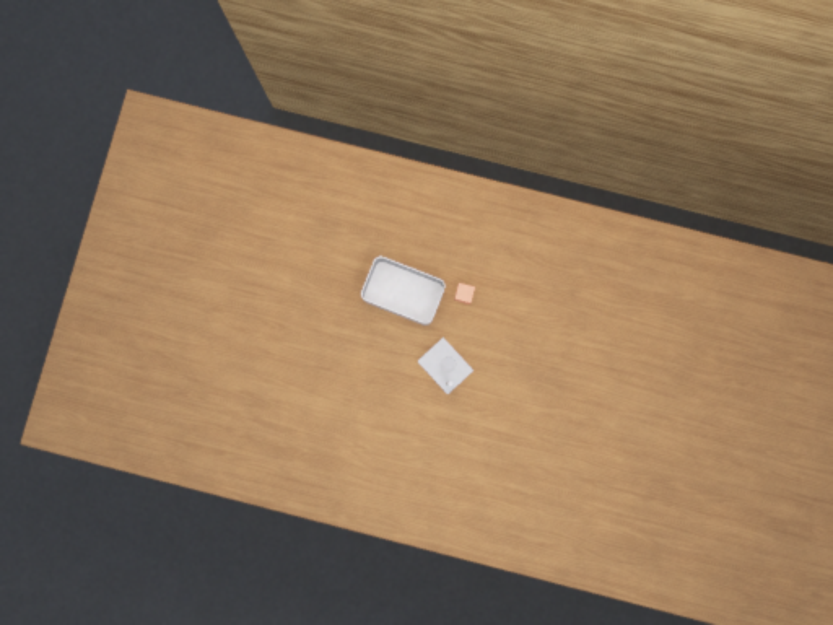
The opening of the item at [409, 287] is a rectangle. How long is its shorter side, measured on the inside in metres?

approx. 0.071m

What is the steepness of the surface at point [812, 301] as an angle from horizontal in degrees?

approx. 0 deg

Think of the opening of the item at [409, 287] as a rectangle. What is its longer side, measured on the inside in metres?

approx. 0.115m

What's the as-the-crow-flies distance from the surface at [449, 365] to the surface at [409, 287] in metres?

approx. 0.142m

